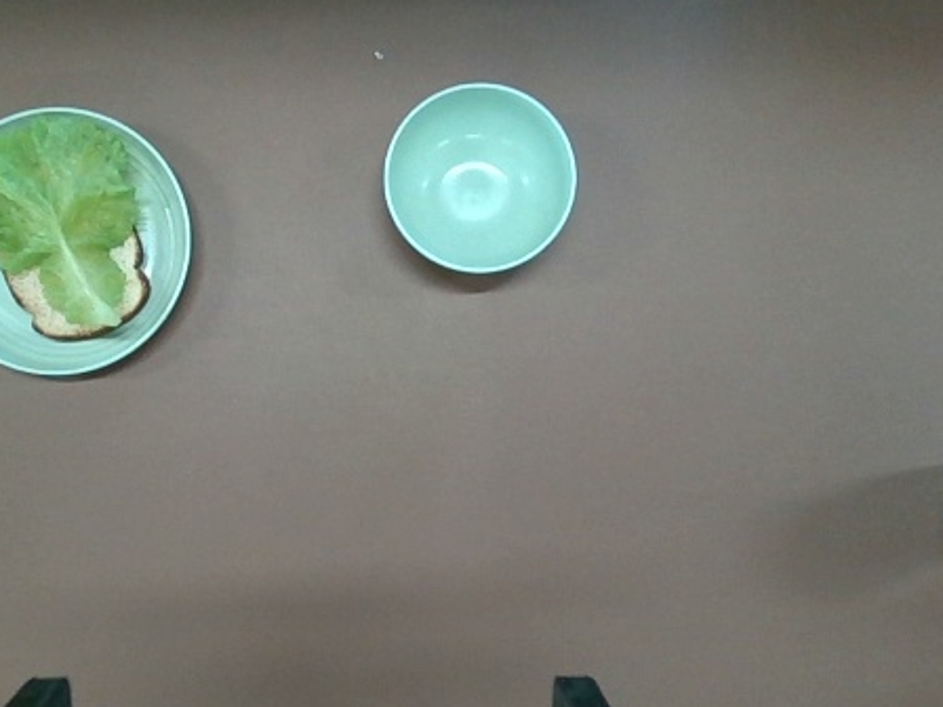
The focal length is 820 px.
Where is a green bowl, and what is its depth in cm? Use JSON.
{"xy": [478, 167], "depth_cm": 60.9}
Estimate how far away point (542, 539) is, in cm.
62.0
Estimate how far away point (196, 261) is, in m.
0.625
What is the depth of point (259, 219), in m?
0.625
